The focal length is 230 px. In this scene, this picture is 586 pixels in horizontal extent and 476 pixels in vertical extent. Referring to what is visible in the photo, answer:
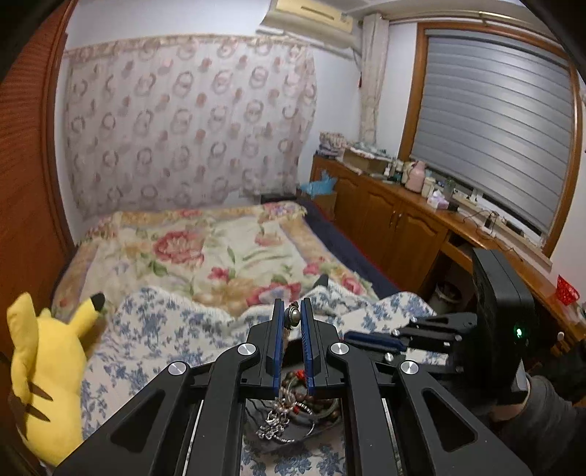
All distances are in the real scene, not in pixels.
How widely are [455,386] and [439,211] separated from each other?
146.3 centimetres

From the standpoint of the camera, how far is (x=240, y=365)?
7.0 cm

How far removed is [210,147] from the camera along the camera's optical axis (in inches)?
66.51

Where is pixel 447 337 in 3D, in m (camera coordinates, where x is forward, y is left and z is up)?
(0.159, -0.141, -0.080)

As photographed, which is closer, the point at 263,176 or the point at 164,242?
the point at 164,242

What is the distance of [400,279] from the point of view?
1.497 m

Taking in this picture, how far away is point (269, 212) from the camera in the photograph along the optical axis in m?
1.360

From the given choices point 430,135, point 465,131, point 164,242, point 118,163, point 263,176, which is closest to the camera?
point 164,242

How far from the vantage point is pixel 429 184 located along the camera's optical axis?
4.532 feet

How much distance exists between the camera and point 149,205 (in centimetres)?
168.1

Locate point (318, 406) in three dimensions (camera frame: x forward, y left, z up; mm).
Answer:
(236, -34, -201)

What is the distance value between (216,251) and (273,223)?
0.393m

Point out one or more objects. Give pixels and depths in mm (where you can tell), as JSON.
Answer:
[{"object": "floral blanket", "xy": [219, 252], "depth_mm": 983}, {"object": "pale beaded necklace", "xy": [292, 318]}, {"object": "yellow plush toy", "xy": [40, 370]}]

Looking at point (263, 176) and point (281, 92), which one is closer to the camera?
point (281, 92)

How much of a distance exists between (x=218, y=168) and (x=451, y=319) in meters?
2.004

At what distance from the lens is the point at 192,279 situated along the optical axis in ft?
2.606

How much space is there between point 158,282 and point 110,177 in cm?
139.1

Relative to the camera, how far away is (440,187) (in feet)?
4.615
